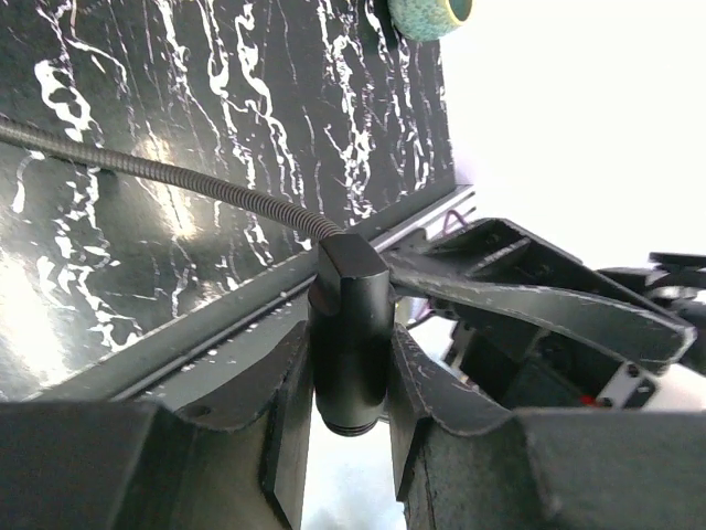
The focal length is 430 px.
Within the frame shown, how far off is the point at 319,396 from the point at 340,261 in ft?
0.16

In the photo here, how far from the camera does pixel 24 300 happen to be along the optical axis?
10.89 inches

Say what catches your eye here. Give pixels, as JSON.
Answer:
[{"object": "hose", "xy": [167, 176]}]

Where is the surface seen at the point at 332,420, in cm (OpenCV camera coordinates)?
(-0.7, 4.8, 13.6)

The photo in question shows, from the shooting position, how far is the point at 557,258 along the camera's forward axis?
0.20m

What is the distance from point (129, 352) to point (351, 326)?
11.33 inches

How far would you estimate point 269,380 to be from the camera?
3.47 inches

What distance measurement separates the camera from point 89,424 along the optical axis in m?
0.03

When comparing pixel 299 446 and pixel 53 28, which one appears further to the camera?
pixel 53 28

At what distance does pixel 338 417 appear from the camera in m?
0.14

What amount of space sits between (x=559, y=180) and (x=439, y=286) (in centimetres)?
64.5

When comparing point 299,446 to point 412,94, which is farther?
point 412,94

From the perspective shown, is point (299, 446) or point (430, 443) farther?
point (299, 446)

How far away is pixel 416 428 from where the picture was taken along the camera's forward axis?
0.07m

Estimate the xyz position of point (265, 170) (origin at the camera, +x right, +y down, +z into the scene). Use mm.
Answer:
(-88, -97, 424)

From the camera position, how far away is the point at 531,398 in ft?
0.71

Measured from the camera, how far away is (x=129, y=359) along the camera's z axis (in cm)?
34.1

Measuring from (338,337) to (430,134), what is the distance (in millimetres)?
615
